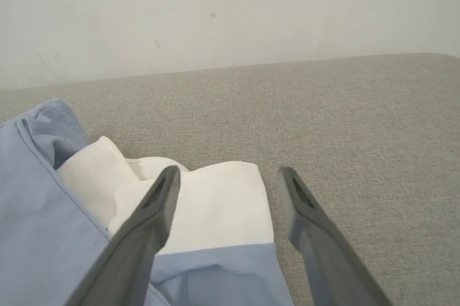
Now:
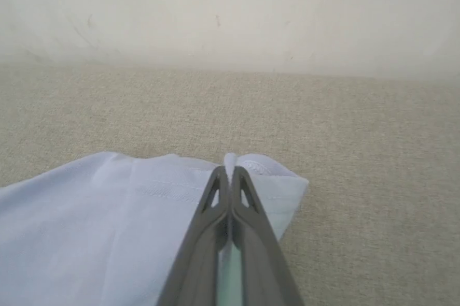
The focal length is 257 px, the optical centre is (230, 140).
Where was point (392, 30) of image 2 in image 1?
[281, 35]
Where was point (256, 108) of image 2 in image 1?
[184, 85]
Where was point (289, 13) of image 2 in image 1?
[207, 32]
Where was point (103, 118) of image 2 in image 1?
[71, 104]
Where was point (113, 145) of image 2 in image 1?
[80, 115]
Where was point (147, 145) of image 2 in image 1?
[105, 111]
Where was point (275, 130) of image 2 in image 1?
[195, 92]
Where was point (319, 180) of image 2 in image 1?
[223, 110]
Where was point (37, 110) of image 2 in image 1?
[17, 108]
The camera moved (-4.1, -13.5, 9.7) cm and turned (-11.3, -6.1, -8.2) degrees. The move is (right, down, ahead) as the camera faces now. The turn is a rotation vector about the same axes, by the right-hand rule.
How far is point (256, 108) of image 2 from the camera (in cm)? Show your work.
Same point in image 1: (184, 85)
Lens distortion: small
With the camera's turn undone = (184, 85) rotated by (11.3, 6.1, 8.2) degrees = (222, 26)
Parallax in y = 26 - 108 = -82 px
Pixels from centre = 26 - 140 = -114 px
Depth = (focal length * move down - pixels from centre * move ahead) / parallax = (257 * (-13.5) - (-114) * 9.7) / (-82) = (-3469.5 - (-1105.8)) / (-82) = -2363.7 / (-82) = 28.8 cm
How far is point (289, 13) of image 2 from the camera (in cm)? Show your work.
Same point in image 1: (207, 32)
Lens distortion: small
With the camera's turn undone = (207, 32) rotated by (11.3, 6.1, 8.2) degrees = (255, -34)
Parallax in y = -34 - 13 = -47 px
Pixels from centre = -34 - 140 = -174 px
Depth = (focal length * move down - pixels from centre * move ahead) / parallax = (257 * (-13.5) - (-174) * 9.7) / (-47) = (-3469.5 - (-1687.8)) / (-47) = -1781.7 / (-47) = 37.9 cm
